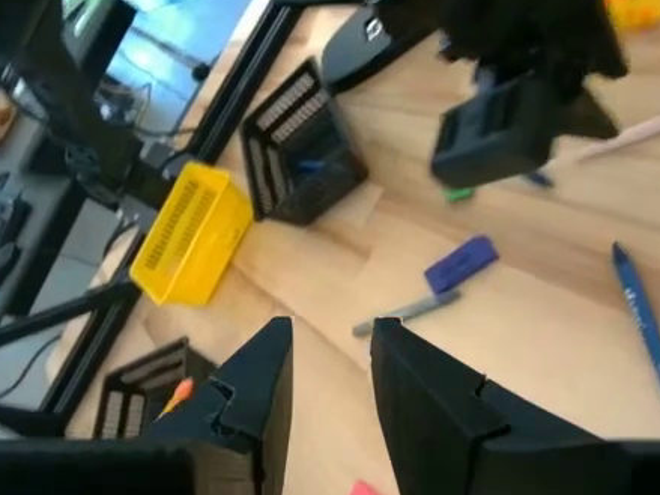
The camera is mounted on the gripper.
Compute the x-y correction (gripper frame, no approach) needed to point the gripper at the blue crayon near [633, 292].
17 centimetres to the right, 5 centimetres down
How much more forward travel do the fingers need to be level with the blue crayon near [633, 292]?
14 centimetres
